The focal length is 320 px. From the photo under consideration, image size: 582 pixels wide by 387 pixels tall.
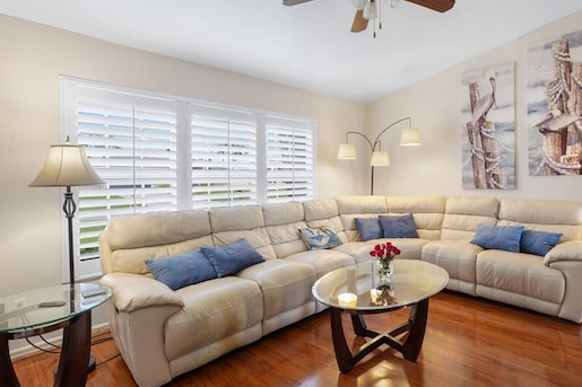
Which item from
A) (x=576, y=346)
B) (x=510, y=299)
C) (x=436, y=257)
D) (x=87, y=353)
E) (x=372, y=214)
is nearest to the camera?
(x=87, y=353)

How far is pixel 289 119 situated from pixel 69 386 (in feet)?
11.3

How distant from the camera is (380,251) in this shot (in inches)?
96.9

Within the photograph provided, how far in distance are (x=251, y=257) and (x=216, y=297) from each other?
0.71 m

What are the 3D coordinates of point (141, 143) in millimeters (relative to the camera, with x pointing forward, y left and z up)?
(3069, 1394, 474)

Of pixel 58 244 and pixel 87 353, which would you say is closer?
pixel 87 353

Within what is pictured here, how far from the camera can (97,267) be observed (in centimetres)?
288

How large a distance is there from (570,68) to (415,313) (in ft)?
10.8

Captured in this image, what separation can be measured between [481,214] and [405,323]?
1977 mm

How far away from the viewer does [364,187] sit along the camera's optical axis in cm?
553

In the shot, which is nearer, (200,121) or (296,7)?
(296,7)

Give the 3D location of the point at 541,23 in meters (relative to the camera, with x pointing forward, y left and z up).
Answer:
(3.38, -2.84, 1.93)

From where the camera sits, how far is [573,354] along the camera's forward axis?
2.24m

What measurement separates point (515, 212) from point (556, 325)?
133cm

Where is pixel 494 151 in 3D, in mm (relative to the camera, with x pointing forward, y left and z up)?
(3969, -2634, 544)

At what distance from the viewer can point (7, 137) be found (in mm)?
2449

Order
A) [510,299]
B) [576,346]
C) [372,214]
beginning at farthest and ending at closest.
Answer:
1. [372,214]
2. [510,299]
3. [576,346]

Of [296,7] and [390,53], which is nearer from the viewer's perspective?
[296,7]

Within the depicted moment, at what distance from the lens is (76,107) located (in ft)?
8.95

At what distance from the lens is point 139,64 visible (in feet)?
10.1

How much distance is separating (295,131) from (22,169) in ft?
9.62

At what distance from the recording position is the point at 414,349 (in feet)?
7.42

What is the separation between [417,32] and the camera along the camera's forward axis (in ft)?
10.7
